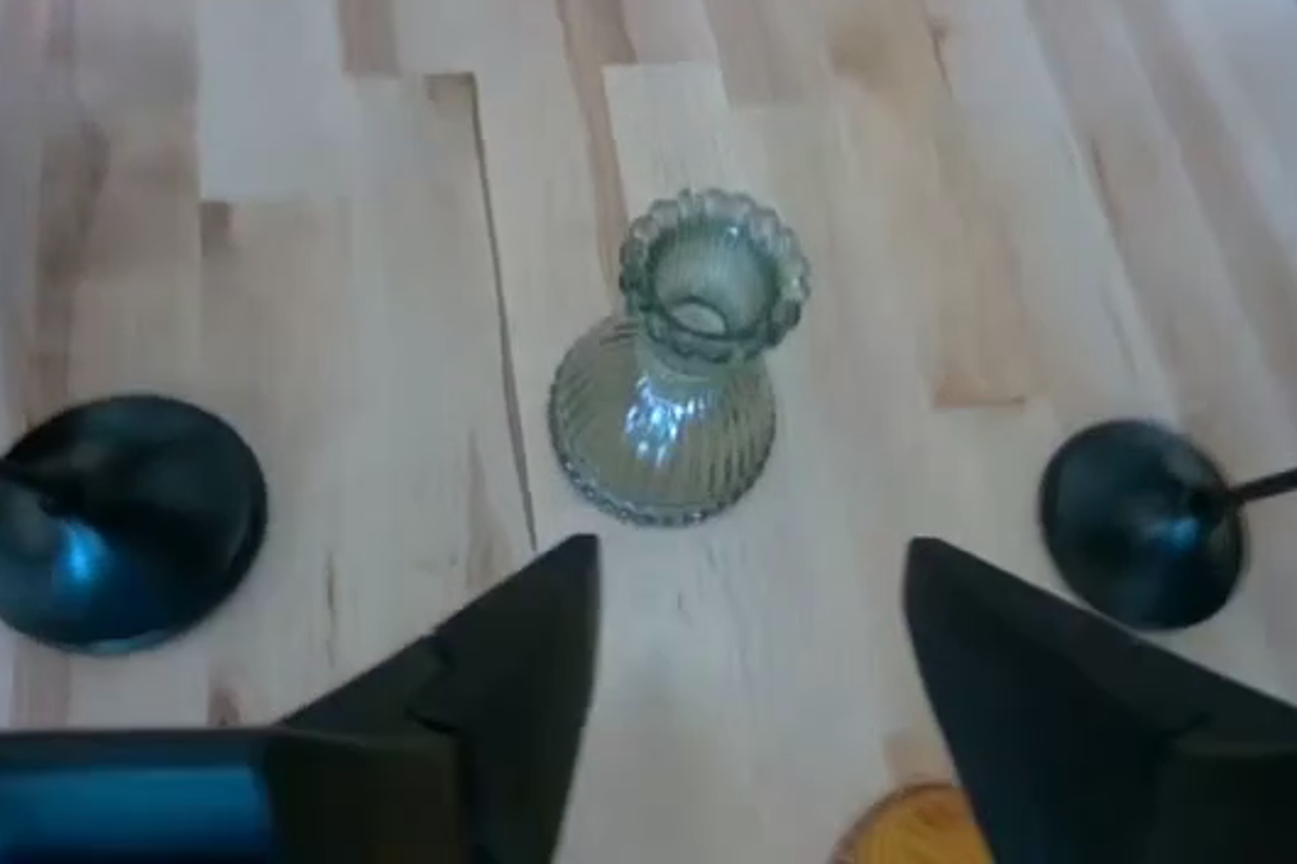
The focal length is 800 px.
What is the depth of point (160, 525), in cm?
20.0
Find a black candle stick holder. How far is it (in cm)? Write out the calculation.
Position in the image: (116, 534)
Edge pixels: (75, 408), (97, 652)
Size in pixels = sqrt((97 - 75)**2 + (652 - 408)**2) = 245 px
Physical size ~ 6.4 cm
Depth = focal length * physical size / size in pixels = 800 * 6.4 / 245 = 20.9 cm
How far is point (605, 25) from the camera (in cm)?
28.7
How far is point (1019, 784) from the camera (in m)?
0.078
